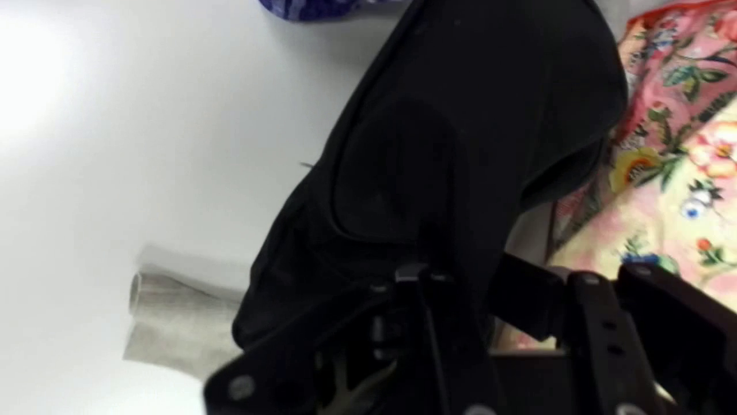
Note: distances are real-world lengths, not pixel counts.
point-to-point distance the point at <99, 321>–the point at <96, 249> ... 0.053 m
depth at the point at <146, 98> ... 0.266 m
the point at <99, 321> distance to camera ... 0.292 m
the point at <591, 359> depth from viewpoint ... 0.083 m
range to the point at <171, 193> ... 0.287 m
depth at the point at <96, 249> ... 0.279 m
